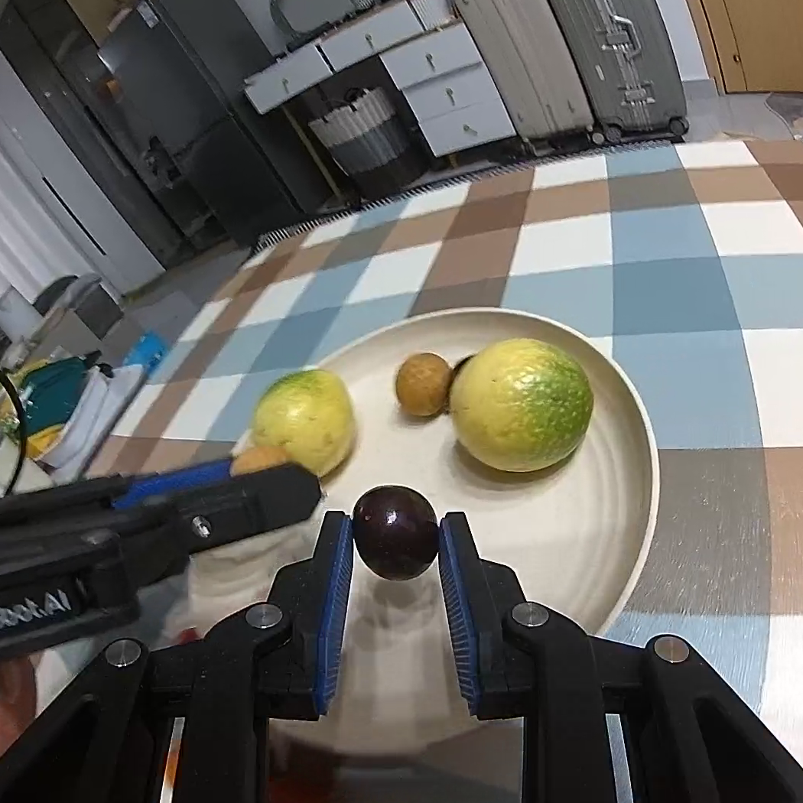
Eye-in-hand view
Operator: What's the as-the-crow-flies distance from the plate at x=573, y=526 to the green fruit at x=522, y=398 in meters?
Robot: 0.049 metres.
